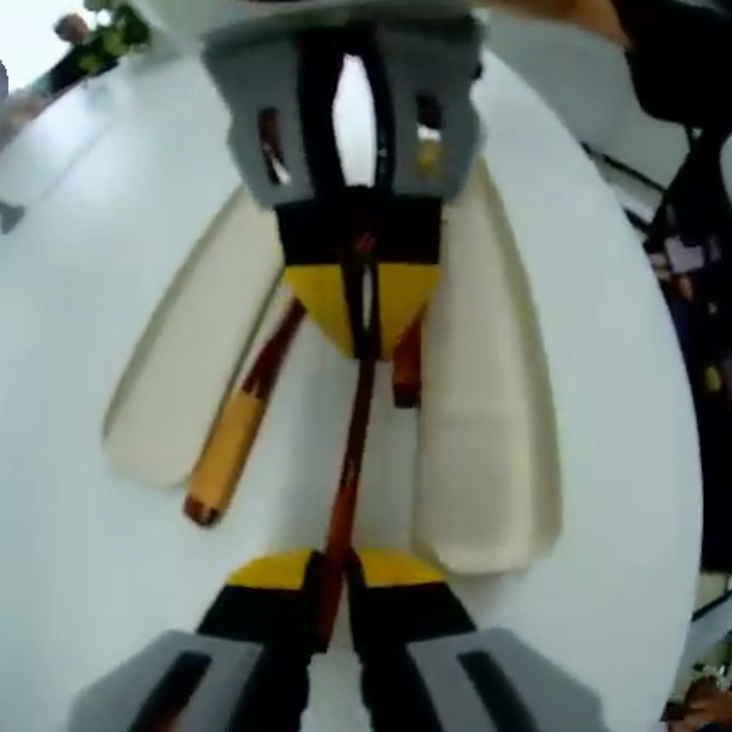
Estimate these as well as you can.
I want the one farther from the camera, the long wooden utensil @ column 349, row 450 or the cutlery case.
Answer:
the cutlery case
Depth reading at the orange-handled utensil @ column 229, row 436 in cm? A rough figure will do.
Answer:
13 cm
